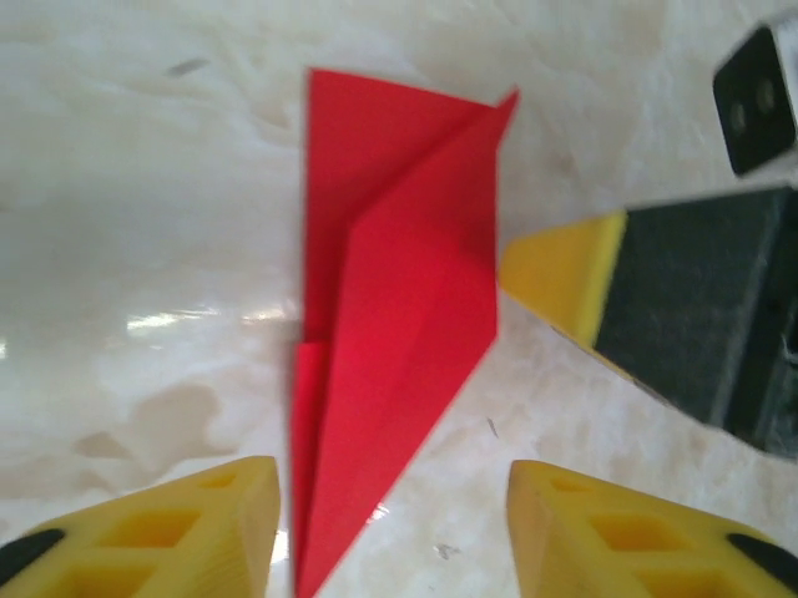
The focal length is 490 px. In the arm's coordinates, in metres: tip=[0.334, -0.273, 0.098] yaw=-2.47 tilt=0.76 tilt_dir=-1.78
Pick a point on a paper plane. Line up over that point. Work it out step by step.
Paper plane: pixel (399, 312)
Spot straight below the gripper: (244, 407)
Error right in the picture ≈ 0.059 m
Error up in the picture ≈ 0.031 m
Picture right, in the arm's axes = (cos(yaw), sin(yaw)) = (cos(-2.47), sin(-2.47)) = (-0.783, -0.622)
Picture up, in the arm's axes = (-sin(yaw), cos(yaw)) = (0.622, -0.783)
Move = error right · picture right + error up · picture up = 0.059 · (-0.783, -0.622) + 0.031 · (0.622, -0.783) = (-0.027, -0.061) m
New position = tip + move = (0.334, -0.273) + (-0.027, -0.061) = (0.307, -0.334) m
Length of the move = √((-0.027)² + (-0.061)²) = 0.067 m
Lined up before moving (within 0.02 m)? 0.067 ≥ 0.02, so no
